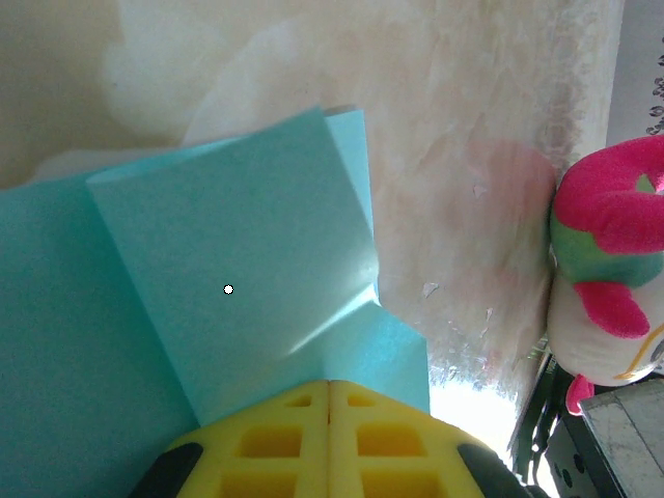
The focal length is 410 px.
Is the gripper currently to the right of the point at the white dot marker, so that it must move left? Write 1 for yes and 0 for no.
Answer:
1
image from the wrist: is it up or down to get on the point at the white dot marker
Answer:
Up
